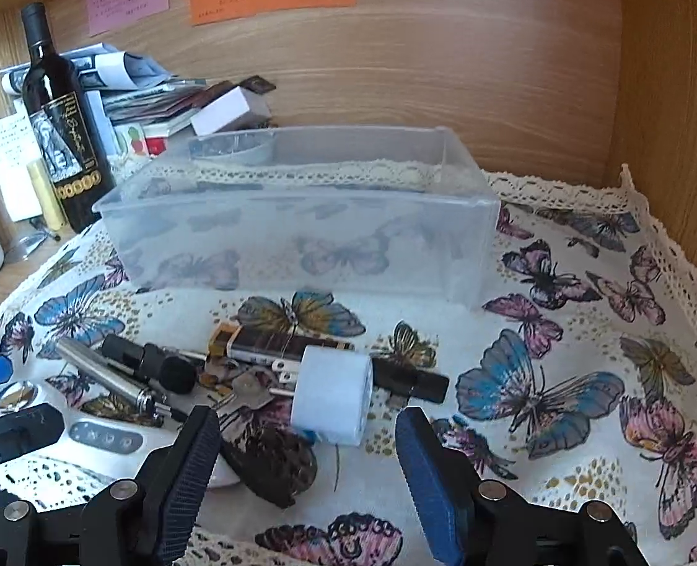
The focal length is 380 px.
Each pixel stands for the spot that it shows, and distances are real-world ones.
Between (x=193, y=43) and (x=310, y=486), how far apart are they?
1.666ft

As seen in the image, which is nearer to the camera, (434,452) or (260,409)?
(434,452)

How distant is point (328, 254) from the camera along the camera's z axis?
0.747 feet

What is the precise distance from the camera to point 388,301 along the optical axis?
0.241 metres

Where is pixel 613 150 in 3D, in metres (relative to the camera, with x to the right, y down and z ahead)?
(0.326, -0.168, 0.365)

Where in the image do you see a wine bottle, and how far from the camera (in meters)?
(65, 130), 0.295 meters

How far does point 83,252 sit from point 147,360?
21.5cm

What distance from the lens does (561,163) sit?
0.409m

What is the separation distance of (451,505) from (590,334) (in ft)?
0.640

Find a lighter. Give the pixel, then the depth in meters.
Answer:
[279,347], 0.198 meters

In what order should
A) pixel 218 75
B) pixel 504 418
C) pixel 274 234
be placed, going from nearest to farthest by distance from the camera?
1. pixel 504 418
2. pixel 274 234
3. pixel 218 75

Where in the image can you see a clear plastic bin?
[303,223]

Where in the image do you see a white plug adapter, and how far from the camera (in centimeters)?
(334, 396), 14.9 centimeters

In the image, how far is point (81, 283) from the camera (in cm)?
26.6

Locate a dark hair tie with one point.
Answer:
[279,464]

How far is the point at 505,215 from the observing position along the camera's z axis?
0.340m

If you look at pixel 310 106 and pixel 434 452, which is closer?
pixel 434 452

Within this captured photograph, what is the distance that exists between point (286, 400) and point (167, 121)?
13.64 inches

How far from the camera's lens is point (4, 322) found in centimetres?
22.5

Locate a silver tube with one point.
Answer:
(105, 374)

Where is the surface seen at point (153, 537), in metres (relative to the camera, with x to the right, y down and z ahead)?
(-0.036, 0.047, 0.053)

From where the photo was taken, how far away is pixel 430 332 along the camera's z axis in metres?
0.220

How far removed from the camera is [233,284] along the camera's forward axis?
0.248 m
